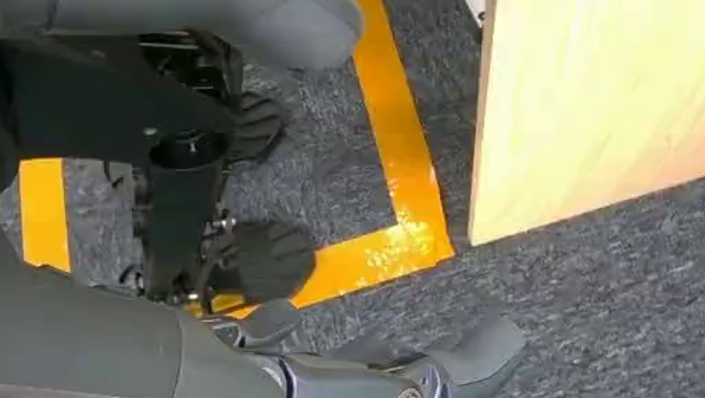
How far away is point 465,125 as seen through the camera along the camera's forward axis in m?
0.81

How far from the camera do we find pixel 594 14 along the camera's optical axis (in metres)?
0.35

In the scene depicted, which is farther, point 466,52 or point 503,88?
point 466,52

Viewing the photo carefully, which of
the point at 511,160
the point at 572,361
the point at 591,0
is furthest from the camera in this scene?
the point at 572,361

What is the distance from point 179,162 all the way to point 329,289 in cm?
40.1

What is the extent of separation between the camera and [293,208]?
798mm

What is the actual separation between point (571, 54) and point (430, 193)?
1.340ft

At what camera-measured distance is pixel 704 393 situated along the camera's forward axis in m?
0.65

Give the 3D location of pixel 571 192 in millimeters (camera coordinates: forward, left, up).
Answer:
(648, -239, 8)

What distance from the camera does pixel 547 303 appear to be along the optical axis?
706mm

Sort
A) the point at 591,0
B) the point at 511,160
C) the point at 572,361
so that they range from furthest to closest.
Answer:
the point at 572,361 > the point at 511,160 > the point at 591,0

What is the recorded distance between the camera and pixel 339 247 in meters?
0.77

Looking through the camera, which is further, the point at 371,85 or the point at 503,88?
the point at 371,85

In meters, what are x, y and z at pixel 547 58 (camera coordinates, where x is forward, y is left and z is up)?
(0.379, -0.125, 0.090)

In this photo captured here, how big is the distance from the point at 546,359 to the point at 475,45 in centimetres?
44.4

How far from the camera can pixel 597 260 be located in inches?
28.20

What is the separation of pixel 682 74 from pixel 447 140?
37.5 cm

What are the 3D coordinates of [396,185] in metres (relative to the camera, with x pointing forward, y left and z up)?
(0.791, -0.058, 0.019)

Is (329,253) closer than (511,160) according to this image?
No

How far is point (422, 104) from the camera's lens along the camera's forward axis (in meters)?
0.83

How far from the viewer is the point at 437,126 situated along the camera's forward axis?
2.674 ft

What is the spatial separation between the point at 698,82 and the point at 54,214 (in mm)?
802

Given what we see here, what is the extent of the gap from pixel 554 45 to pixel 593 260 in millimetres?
422
